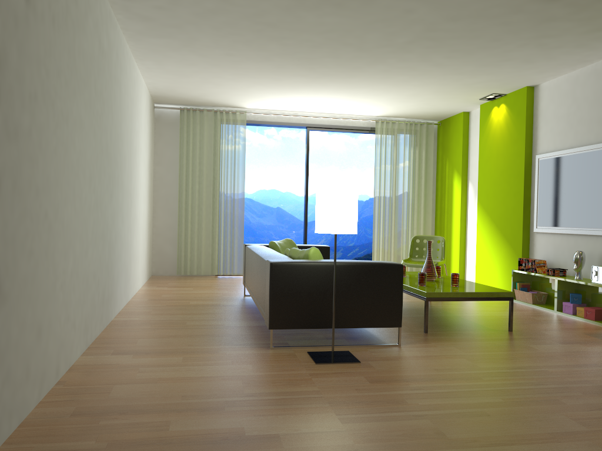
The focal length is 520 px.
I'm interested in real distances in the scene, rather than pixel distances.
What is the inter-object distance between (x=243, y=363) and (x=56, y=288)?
121cm

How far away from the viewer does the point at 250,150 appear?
47.4ft

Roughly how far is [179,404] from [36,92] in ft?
5.42

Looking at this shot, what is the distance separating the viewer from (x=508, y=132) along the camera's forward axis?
6.78 metres

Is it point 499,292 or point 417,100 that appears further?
point 417,100

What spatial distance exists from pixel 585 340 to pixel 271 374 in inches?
108

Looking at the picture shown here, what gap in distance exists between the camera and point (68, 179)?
305cm

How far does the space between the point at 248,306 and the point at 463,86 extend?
3.79 m

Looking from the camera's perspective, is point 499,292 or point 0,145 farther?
point 499,292

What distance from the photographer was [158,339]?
394 cm

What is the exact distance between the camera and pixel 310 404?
2.64 m

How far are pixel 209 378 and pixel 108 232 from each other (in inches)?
74.8

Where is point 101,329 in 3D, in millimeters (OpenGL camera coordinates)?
(-1584, -828, -4138)

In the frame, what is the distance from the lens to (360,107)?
7844 mm

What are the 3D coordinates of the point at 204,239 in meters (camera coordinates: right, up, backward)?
(-1.49, -0.21, -8.06)

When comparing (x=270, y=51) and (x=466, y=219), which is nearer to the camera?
(x=270, y=51)

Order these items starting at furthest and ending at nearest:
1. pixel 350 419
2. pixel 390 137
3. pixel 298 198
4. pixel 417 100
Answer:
pixel 298 198
pixel 390 137
pixel 417 100
pixel 350 419

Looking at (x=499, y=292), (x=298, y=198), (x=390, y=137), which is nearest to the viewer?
(x=499, y=292)

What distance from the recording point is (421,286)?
4727 mm

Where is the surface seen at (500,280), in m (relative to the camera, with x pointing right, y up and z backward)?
(2.64, -0.73, -6.91)

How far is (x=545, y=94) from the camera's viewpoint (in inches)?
245

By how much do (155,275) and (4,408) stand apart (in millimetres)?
6026

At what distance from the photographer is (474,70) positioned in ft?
19.0
